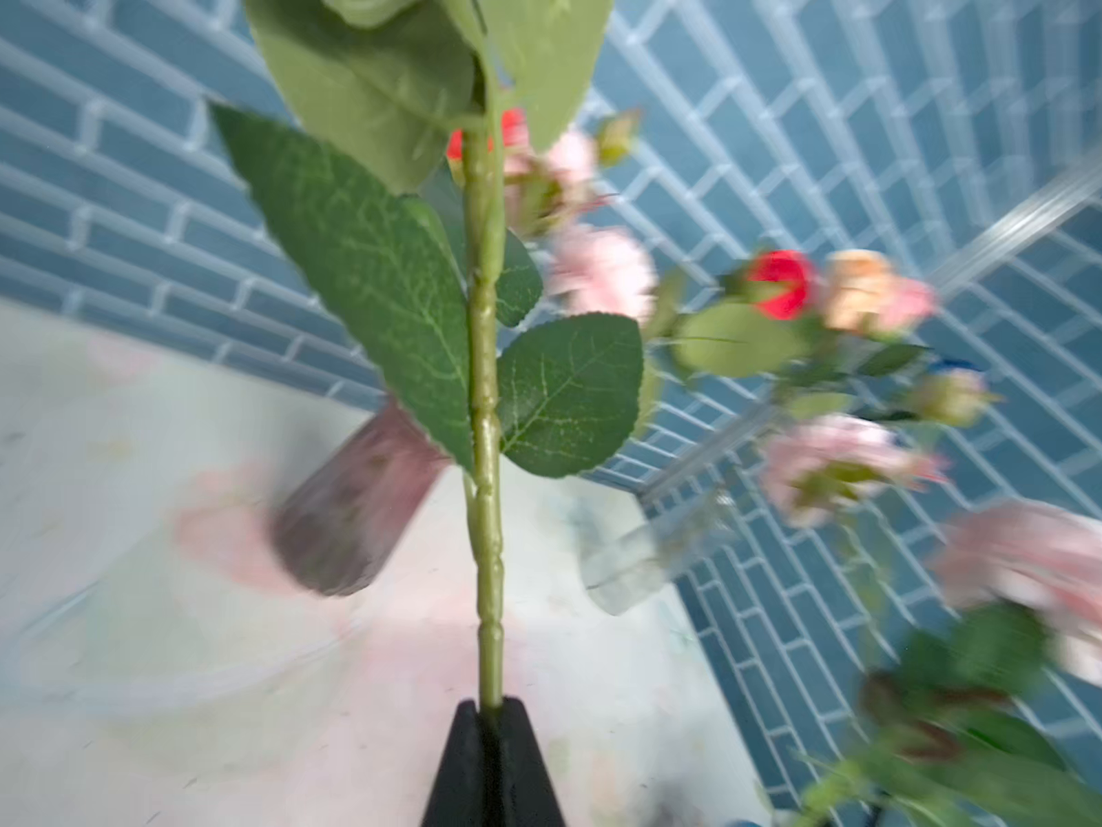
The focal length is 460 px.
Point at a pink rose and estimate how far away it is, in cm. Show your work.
Pixel: (603, 273)
Edges: (552, 266), (656, 278)
Apparent size = sqrt((656 - 552)**2 + (278 - 266)**2) = 105 px
True size ~ 7.2 cm
Distance from the camera = focal length * true size / apparent size = 460 * 7.2 / 105 = 31.5 cm
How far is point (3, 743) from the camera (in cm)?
25.8
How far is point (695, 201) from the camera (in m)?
0.489
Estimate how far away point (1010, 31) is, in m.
0.431
